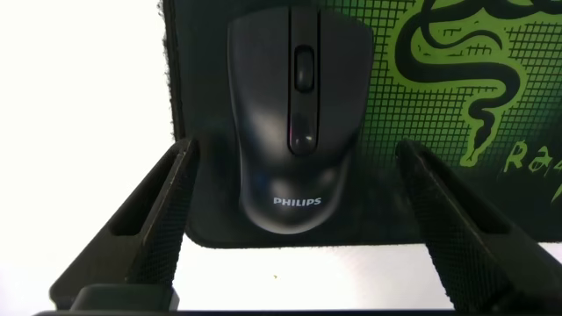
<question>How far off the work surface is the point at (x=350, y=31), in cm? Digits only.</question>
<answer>3.1</answer>
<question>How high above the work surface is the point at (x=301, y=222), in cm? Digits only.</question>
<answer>3.7</answer>
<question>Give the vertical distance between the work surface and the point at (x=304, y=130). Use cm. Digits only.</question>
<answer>4.0</answer>
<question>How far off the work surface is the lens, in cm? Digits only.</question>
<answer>14.0</answer>
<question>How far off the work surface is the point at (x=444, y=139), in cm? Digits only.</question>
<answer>0.0</answer>
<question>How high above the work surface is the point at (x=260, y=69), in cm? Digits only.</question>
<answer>3.4</answer>
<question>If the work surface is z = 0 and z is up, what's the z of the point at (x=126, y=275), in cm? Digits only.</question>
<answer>8.4</answer>
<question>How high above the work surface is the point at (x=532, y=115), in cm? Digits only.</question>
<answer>0.0</answer>
